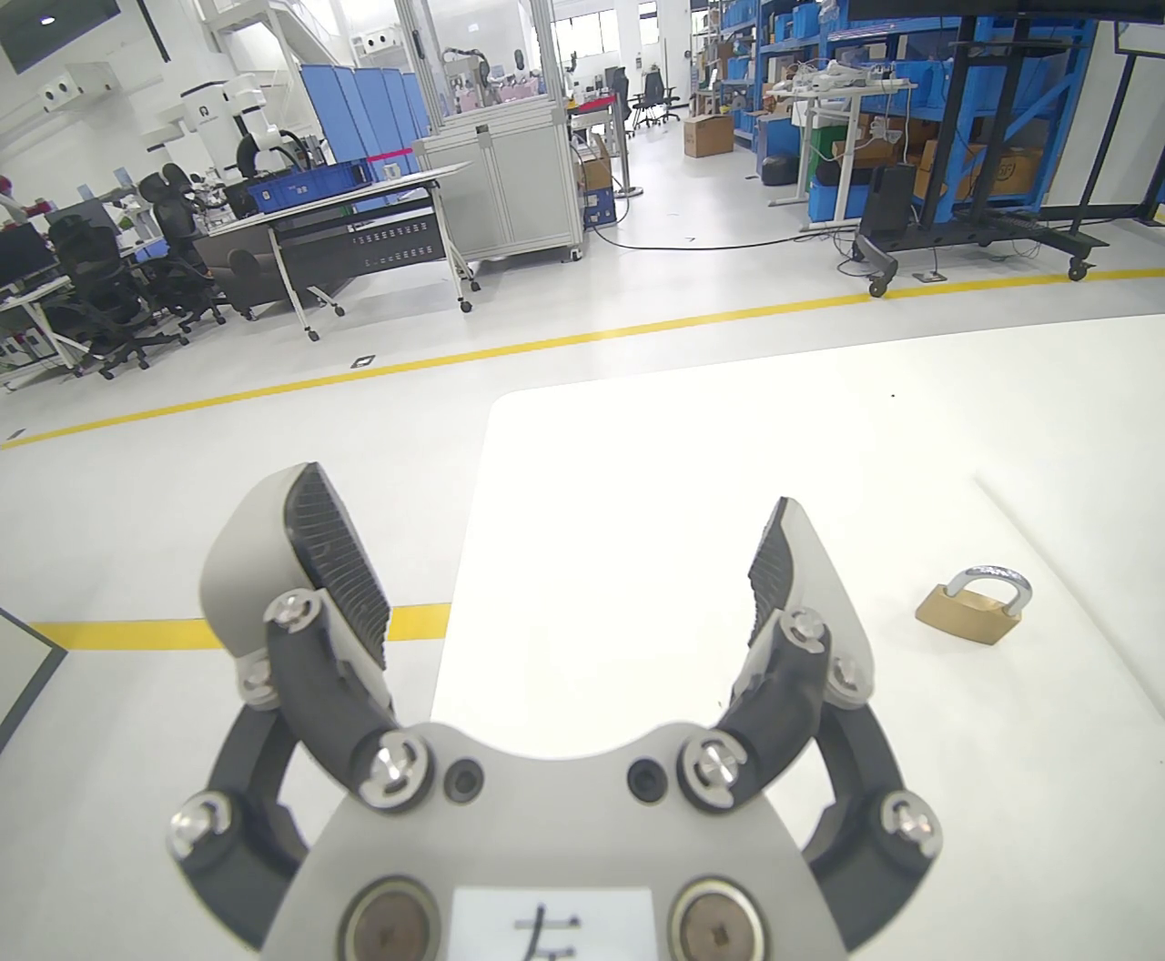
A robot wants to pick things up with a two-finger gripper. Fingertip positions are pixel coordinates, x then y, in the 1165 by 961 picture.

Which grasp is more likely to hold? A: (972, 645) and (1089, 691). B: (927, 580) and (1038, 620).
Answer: B

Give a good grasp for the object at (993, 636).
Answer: [[911, 577], [1054, 629]]

